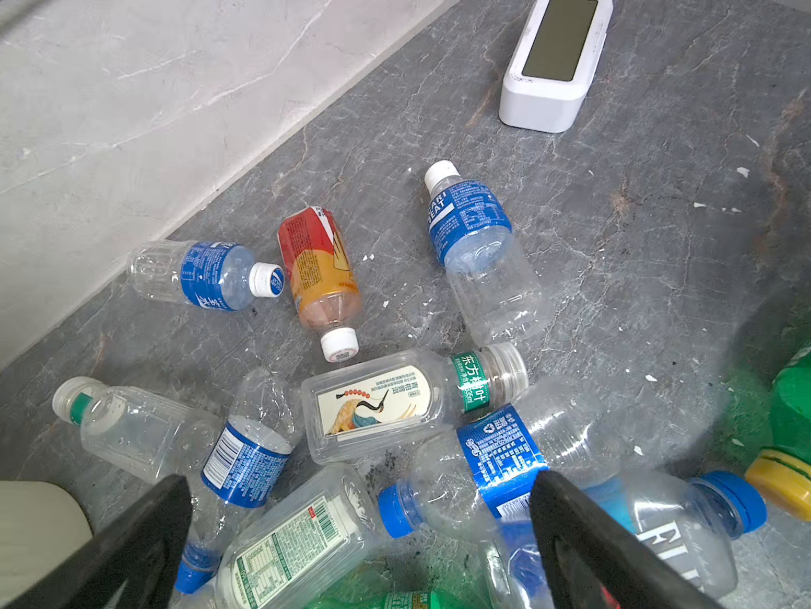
As seen from the camera, a string stretched from the gripper to the blue-labelled bottle at (210, 275) would run in which direction, right or left?
Answer:
left
Should an alarm that triggers when the blue-labelled bottle at (210, 275) is left of the gripper in the camera view stay silent?
Answer:
no
Which of the green bottle at (426, 608) or the blue-labelled bottle at (210, 275) could the wrist camera touch with a longer straight move?
Answer:
the blue-labelled bottle
Moving the blue-labelled bottle at (210, 275) and the green bottle at (426, 608) only sideways so that one eclipses the other as seen from the camera, which gets eclipsed, the green bottle at (426, 608) or the blue-labelled bottle at (210, 275)?
Answer:
the blue-labelled bottle
